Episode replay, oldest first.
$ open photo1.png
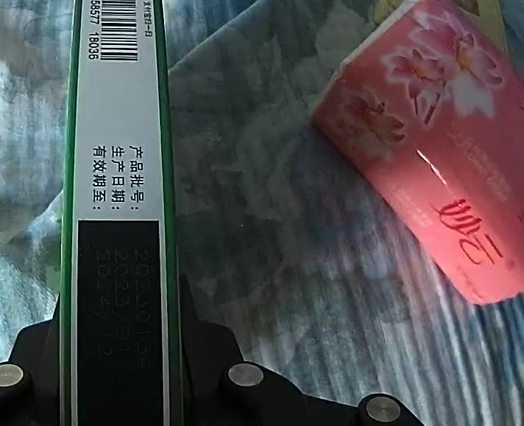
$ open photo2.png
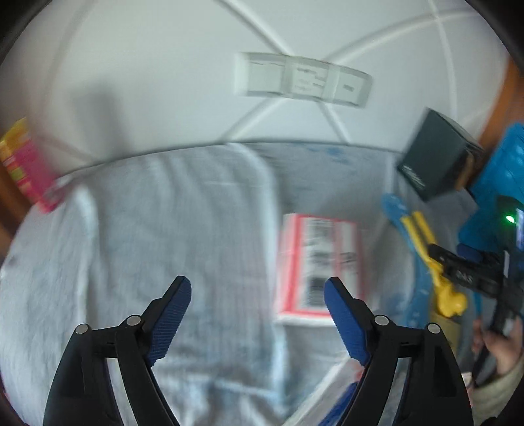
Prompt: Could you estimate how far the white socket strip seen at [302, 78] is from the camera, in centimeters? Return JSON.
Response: {"value_cm": 29.3}

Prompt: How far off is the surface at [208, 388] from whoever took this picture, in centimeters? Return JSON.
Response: {"value_cm": 15.1}

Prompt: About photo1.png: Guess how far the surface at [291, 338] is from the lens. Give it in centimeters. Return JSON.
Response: {"value_cm": 16.6}

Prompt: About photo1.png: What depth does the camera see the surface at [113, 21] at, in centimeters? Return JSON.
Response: {"value_cm": 8.5}

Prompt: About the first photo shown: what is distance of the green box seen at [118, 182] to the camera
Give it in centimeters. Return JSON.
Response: {"value_cm": 7.6}

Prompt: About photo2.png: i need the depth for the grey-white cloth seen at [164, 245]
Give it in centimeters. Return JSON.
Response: {"value_cm": 23.9}

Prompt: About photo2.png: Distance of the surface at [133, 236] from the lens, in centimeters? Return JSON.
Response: {"value_cm": 24.1}

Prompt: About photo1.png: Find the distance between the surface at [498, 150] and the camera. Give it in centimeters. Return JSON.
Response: {"value_cm": 16.3}

